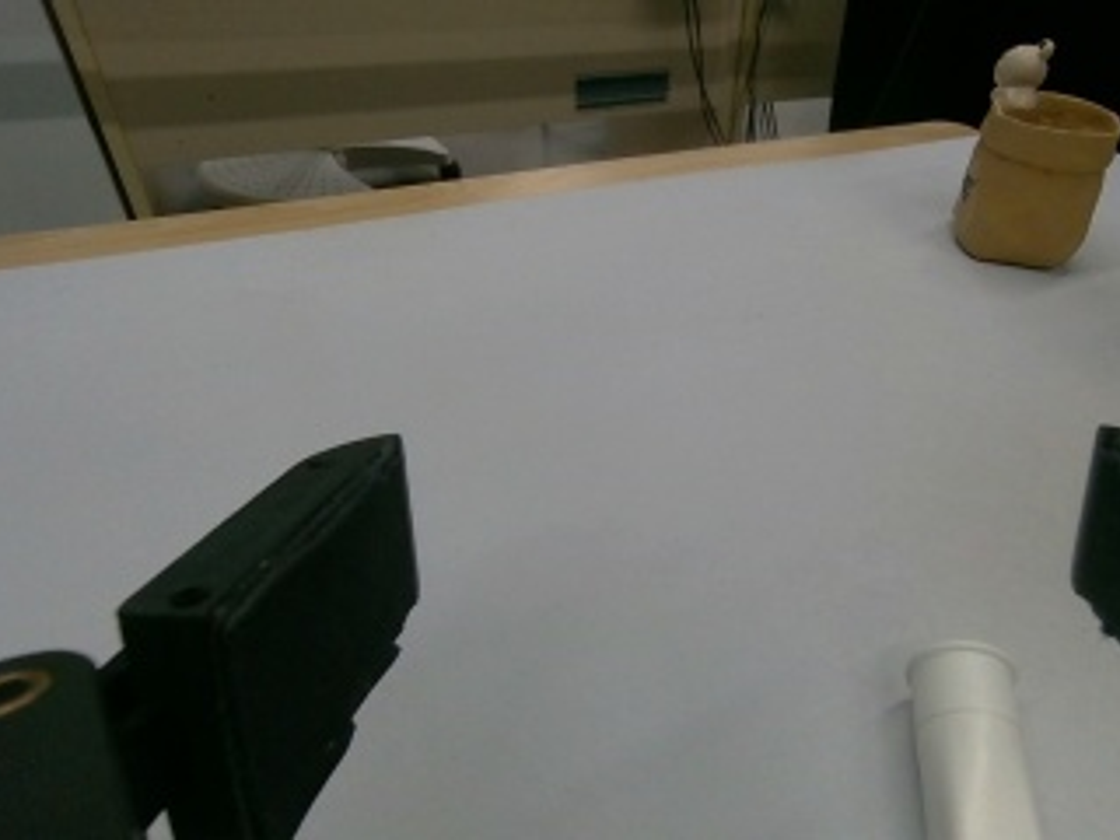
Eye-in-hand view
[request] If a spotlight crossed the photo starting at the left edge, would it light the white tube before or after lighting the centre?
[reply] after
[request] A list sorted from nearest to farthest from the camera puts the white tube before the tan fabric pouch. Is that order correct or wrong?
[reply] correct
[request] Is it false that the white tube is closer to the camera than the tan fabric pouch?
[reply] no
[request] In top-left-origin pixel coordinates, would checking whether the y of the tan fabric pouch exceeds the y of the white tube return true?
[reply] no
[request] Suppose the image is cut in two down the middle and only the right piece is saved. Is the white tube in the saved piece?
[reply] yes
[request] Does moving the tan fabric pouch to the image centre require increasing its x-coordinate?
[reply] no
